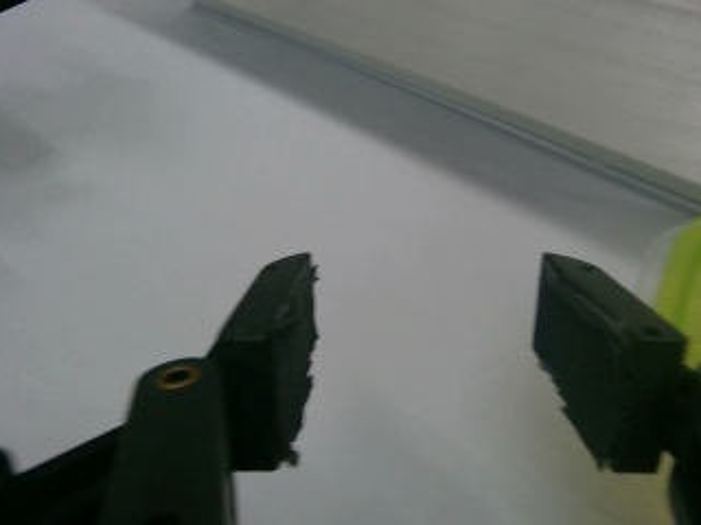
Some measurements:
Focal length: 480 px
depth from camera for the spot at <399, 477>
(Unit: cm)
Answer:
Approximately 16.7 centimetres.
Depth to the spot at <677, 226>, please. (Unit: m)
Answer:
Approximately 0.201 metres.
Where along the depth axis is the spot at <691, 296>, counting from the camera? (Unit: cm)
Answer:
Approximately 17.0 centimetres.
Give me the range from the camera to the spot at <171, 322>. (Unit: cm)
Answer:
Approximately 22.1 centimetres.
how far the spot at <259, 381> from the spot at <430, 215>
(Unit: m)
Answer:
Approximately 0.169 metres.
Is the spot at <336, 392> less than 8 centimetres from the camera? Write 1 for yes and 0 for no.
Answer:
0
